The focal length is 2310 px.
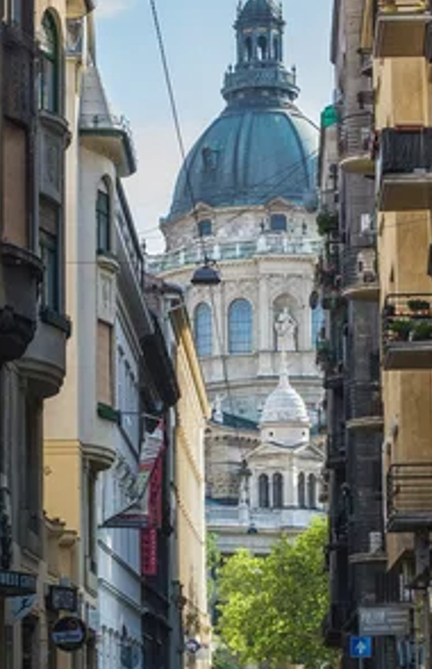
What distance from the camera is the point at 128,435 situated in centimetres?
6485

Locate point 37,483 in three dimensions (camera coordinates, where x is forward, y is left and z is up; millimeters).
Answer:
(41140, 3170, -2645)

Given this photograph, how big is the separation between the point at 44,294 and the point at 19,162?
4.23m

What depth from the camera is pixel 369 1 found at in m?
53.3

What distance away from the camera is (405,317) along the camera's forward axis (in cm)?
4381

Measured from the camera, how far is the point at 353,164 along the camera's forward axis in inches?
2352

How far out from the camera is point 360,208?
65.7 metres

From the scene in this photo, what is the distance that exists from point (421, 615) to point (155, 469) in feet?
31.7

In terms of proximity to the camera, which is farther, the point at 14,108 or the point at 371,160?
the point at 371,160

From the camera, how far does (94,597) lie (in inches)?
2076

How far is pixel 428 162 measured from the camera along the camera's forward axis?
43074mm

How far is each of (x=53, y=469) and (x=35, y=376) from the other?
10.8 meters

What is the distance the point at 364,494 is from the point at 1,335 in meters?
34.3

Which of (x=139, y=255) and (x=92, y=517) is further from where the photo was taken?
(x=139, y=255)

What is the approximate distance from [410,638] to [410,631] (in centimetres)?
26

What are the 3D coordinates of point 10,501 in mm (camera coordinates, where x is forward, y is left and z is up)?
(36860, 3274, -2659)

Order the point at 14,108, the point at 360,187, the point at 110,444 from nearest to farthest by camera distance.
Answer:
the point at 14,108, the point at 110,444, the point at 360,187

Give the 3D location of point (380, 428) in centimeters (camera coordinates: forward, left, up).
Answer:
(6193, -442, -253)

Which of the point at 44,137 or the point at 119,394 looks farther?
the point at 119,394

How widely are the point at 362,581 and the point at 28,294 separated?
3788cm

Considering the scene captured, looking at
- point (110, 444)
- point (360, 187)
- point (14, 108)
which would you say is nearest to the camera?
point (14, 108)

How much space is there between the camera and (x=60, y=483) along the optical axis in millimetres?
48581

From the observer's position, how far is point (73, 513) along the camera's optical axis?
4839 centimetres
